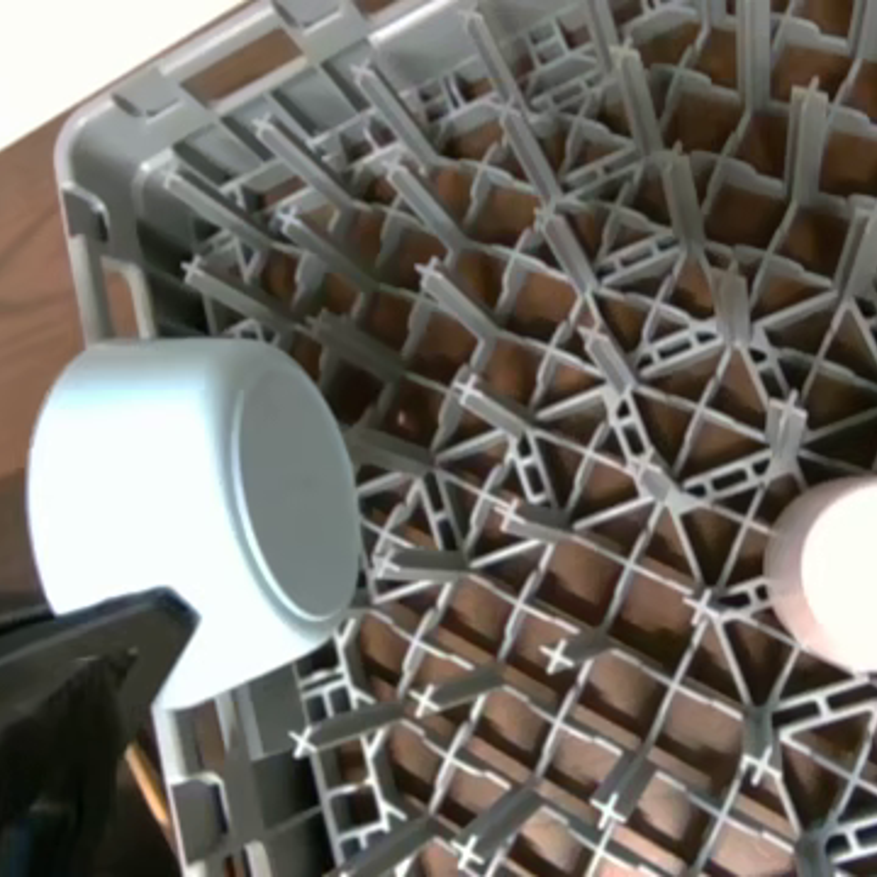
how far forward along the approach axis is the small white bowl at (188, 459) relative to the finger tips
Give it in centimetres.
=> About 10.6 cm.
Is the small white bowl at (188, 459) right of the gripper or left of it?
=> Left.
